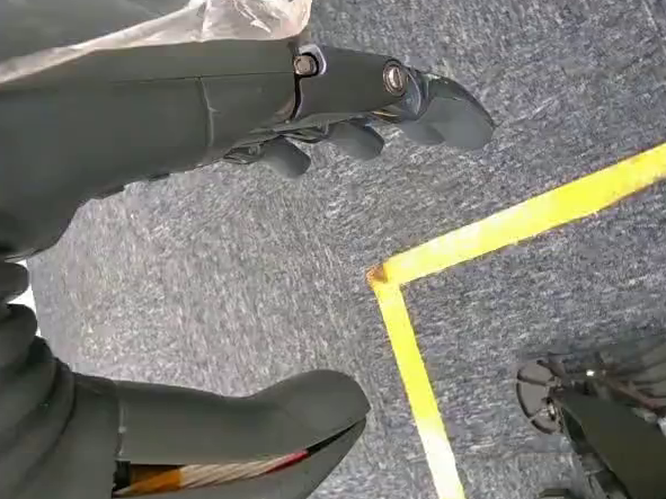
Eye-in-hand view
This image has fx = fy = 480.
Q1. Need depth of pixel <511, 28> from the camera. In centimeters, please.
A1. 60.4 centimeters

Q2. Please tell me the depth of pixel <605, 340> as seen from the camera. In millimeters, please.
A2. 546 millimeters

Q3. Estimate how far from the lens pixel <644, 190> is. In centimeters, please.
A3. 51.9 centimeters

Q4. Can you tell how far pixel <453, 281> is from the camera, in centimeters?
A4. 65.9 centimeters

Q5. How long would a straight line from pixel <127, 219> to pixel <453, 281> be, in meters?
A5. 0.771 meters

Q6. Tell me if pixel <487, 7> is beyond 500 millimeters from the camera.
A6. yes

